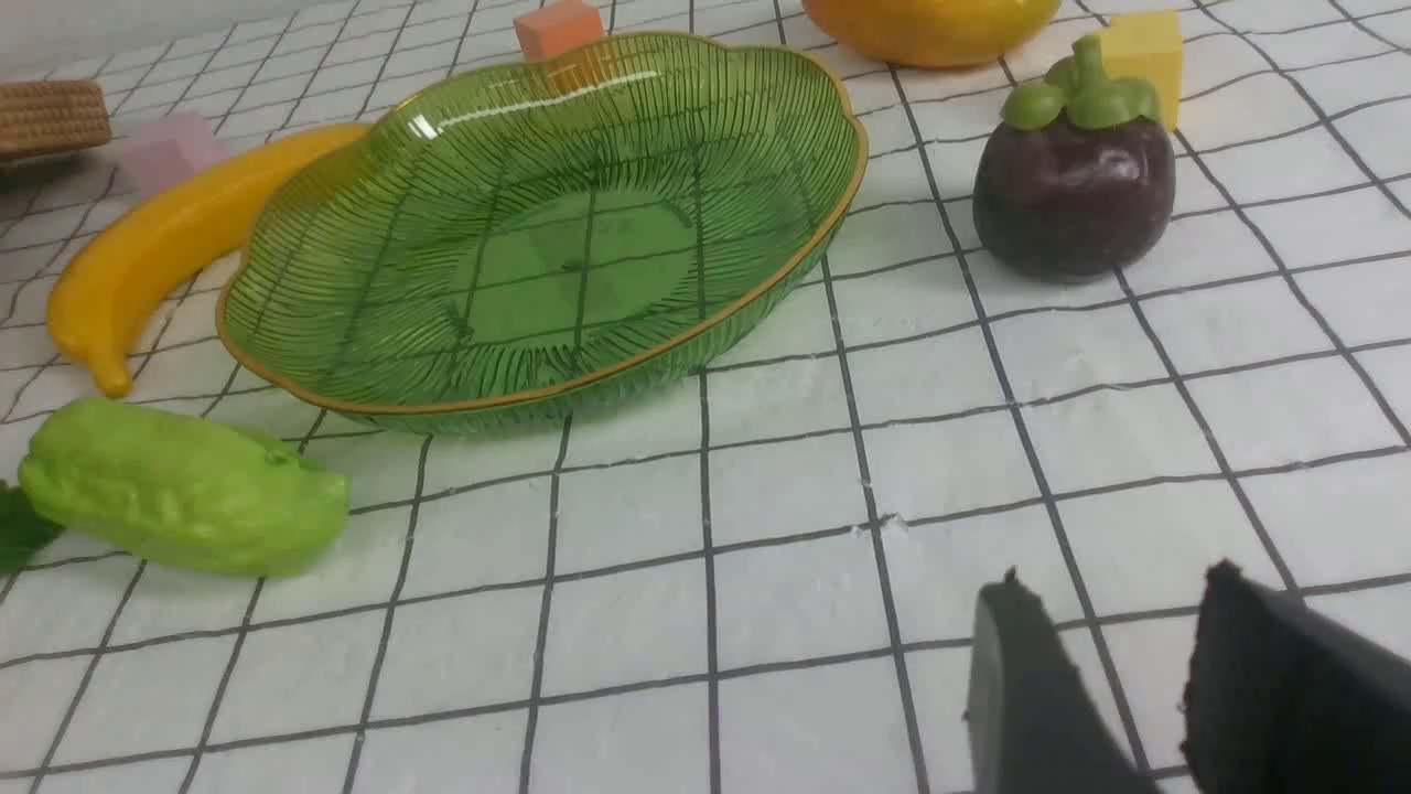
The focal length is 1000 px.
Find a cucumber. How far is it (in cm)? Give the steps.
Position in the image: (173, 483)
Opposite edges: (168, 563), (199, 418)
Apparent size = √((199 - 168)² + (563 - 418)²) = 148 px
Physical size ≈ 4.5 cm
Depth = focal length · physical size / apparent size = 1000 · 4.5 / 148 = 30.4 cm
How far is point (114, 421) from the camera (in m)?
0.316
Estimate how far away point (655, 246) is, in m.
0.414
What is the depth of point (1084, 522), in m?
0.270
